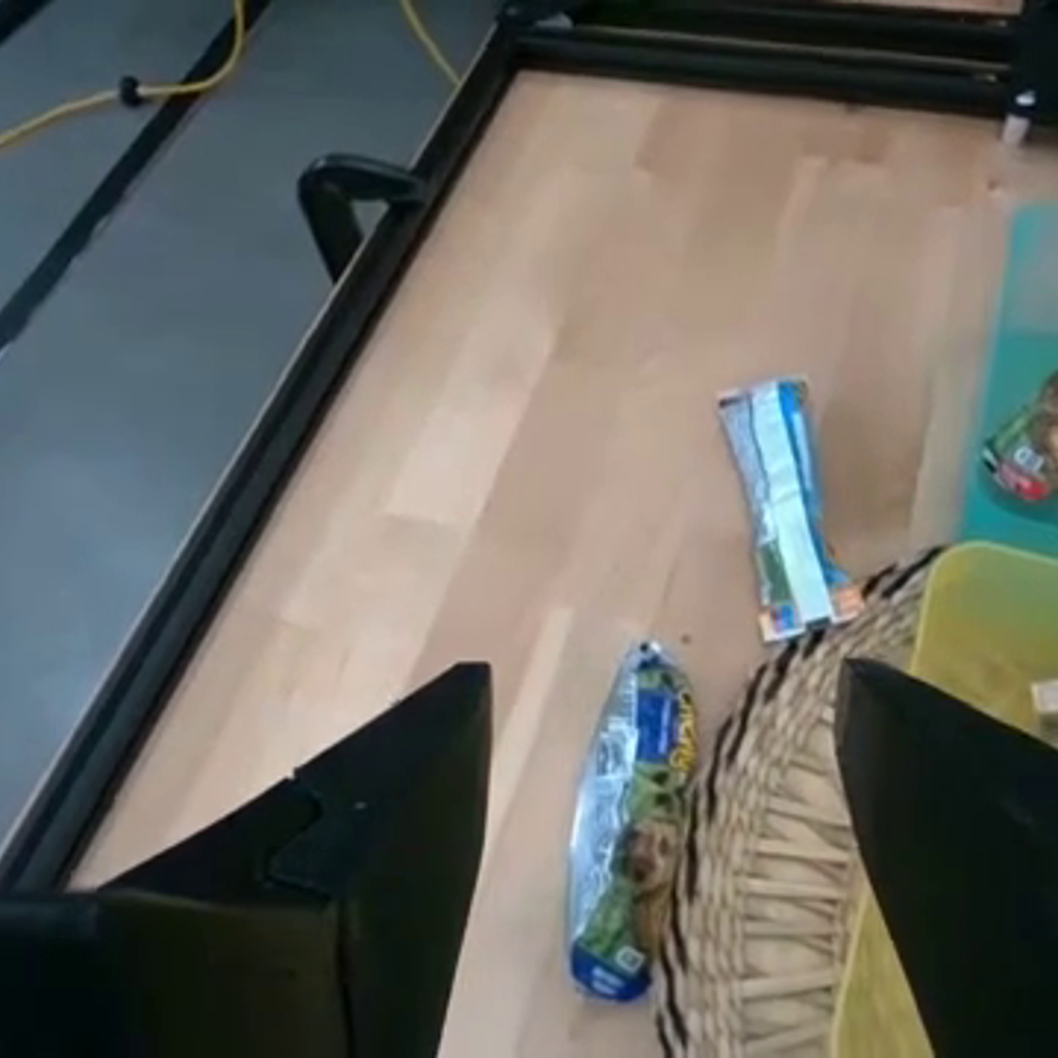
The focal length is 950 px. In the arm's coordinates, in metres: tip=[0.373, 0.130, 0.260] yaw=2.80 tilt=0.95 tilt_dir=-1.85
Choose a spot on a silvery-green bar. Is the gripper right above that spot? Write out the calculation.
Silvery-green bar: at (624, 824)
Spot straight below the gripper: (647, 1024)
Offset right in the picture ≈ -0.004 m
Offset up in the picture ≈ 0.063 m
Picture right, in the arm's axes = (cos(yaw), sin(yaw)) = (cos(2.80), sin(2.80)) = (-0.942, 0.335)
Picture up, in the arm's axes = (-sin(yaw), cos(yaw)) = (-0.335, -0.942)
Move = offset right * picture right + offset up * picture up = -0.004 * (-0.942, 0.335) + 0.063 * (-0.335, -0.942) = (-0.017, -0.061) m
Goal = tip + move = (0.373, 0.130) + (-0.017, -0.061) = (0.356, 0.069) m
Length of the move = sqrt((-0.017)^2 + (-0.061)^2) = 0.063 m
Lined up (within 0.02 m)? 0.063 >= 0.02, so no
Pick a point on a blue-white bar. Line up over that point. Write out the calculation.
Blue-white bar: at (783, 506)
Spot straight below the gripper: (647, 1024)
Offset right in the picture ≈ 0.068 m
Offset up in the picture ≈ 0.193 m
Picture right, in the arm's axes = (cos(yaw), sin(yaw)) = (cos(2.80), sin(2.80)) = (-0.942, 0.335)
Picture up, in the arm's axes = (-sin(yaw), cos(yaw)) = (-0.335, -0.942)
Move = offset right * picture right + offset up * picture up = 0.068 * (-0.942, 0.335) + 0.193 * (-0.335, -0.942) = (-0.129, -0.159) m
Goal = tip + move = (0.373, 0.130) + (-0.129, -0.159) = (0.244, -0.029) m
Length of the move = sqrt((-0.129)^2 + (-0.159)^2) = 0.205 m
Already lined up (within 0.02 m)? 0.205 >= 0.02, so no
